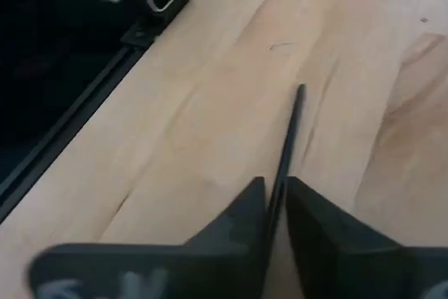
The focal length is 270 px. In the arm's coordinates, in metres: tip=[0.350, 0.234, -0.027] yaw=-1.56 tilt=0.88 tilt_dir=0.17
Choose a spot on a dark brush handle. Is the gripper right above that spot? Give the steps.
Dark brush handle: pixel (280, 176)
Where the gripper would land: (279, 197)
Gap right in the image ≈ 0.003 m
Gap up in the image ≈ 0.000 m
Image right, in the arm's axes = (cos(yaw), sin(yaw)) = (cos(-1.56), sin(-1.56)) = (0.011, -1.000)
Image up, in the arm's axes = (-sin(yaw), cos(yaw)) = (1.000, 0.011)
Move = gap right · image right + gap up · image up = 0.003 · (0.011, -1.000) + 0.000 · (1.000, 0.011) = (0.000, -0.003) m
New position = tip + move = (0.350, 0.234) + (0.000, -0.003) = (0.350, 0.231) m
Distance to move = √(0.000² + (-0.003)²) = 0.003 m
Lined up (within 0.02 m)? 0.003 < 0.02, so yes
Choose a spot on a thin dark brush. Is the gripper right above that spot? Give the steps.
Thin dark brush: pixel (289, 132)
Where the gripper would land: (279, 197)
Gap right in the image ≈ 0.007 m
Gap up in the image ≈ 0.015 m
Image right, in the arm's axes = (cos(yaw), sin(yaw)) = (cos(-1.56), sin(-1.56)) = (0.011, -1.000)
Image up, in the arm's axes = (-sin(yaw), cos(yaw)) = (1.000, 0.011)
Move = gap right · image right + gap up · image up = 0.007 · (0.011, -1.000) + 0.015 · (1.000, 0.011) = (0.015, -0.007) m
New position = tip + move = (0.350, 0.234) + (0.015, -0.007) = (0.365, 0.227) m
Distance to move = √(0.015² + (-0.007)²) = 0.017 m
Lined up (within 0.02 m)? 0.017 < 0.02, so yes
